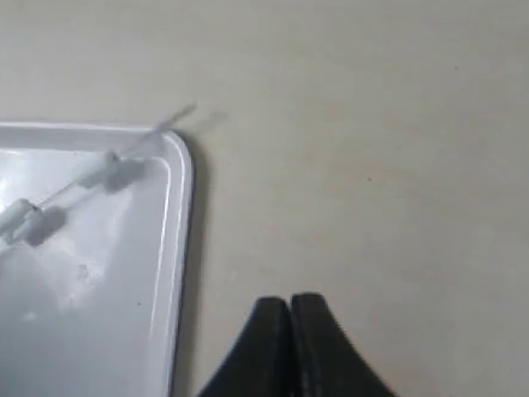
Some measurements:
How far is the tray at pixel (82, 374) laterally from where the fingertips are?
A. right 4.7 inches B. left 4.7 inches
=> B
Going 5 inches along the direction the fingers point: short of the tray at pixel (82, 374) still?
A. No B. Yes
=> B
